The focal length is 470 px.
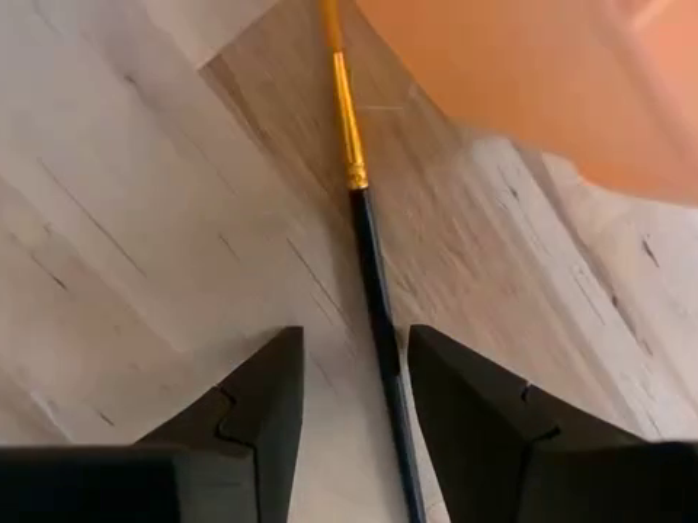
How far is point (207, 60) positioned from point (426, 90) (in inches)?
1.71

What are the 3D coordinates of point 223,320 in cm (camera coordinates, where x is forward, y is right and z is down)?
(10.1, -2.8, 1.3)

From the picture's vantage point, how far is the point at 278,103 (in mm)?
91

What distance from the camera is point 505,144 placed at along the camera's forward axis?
0.102 meters

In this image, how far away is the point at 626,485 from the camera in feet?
0.142

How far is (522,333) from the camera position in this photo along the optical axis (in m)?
0.116

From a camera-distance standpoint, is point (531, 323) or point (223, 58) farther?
point (531, 323)

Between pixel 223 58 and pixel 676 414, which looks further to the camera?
pixel 676 414

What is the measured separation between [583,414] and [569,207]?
0.186 ft

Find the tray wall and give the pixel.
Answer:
(572,87)

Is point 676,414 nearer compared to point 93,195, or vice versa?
point 93,195

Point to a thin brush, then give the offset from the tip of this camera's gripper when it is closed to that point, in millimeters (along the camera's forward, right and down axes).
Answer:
[371,276], offset (-6, 1, -15)

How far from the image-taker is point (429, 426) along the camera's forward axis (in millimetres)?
91

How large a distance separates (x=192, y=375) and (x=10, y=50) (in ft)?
0.238

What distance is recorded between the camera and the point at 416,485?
0.397ft

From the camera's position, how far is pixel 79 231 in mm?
91

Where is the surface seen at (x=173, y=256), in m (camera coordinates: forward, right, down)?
(0.095, -0.036, -0.001)

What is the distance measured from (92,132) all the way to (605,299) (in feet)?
0.393

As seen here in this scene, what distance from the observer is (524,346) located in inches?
4.60
